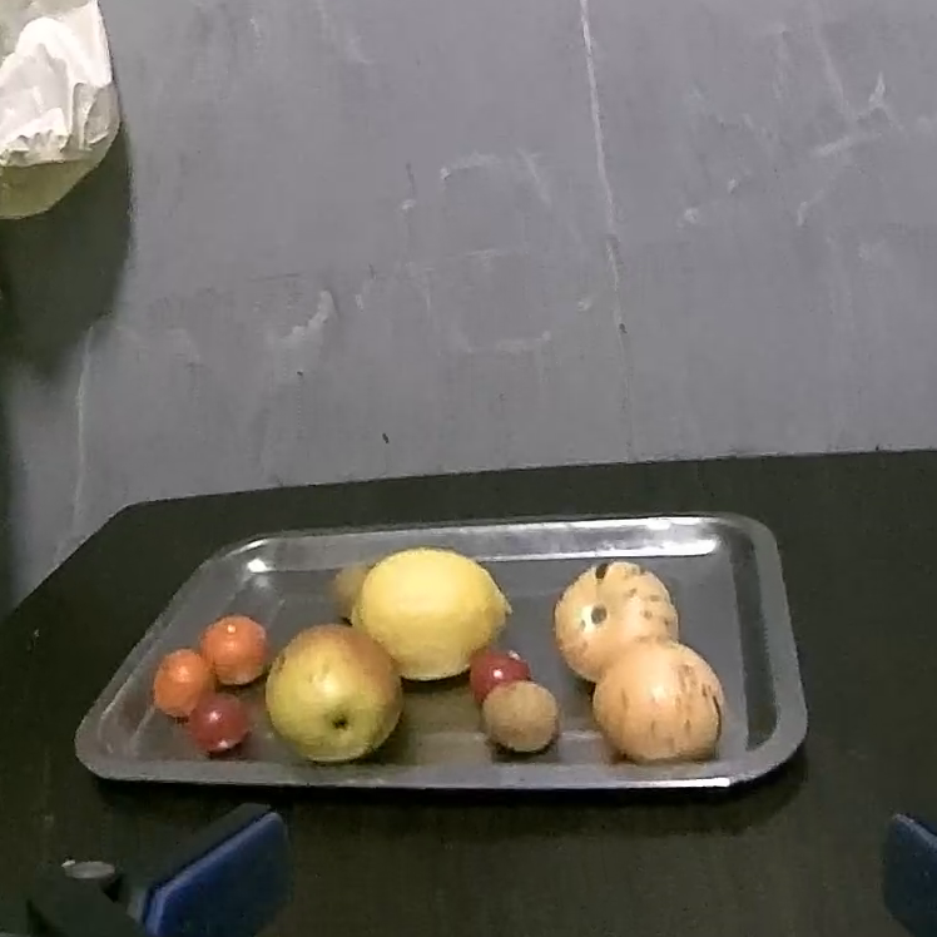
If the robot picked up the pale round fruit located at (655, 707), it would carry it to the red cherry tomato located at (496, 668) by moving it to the left in the frame.
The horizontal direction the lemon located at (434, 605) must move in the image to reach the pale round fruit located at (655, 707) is right.
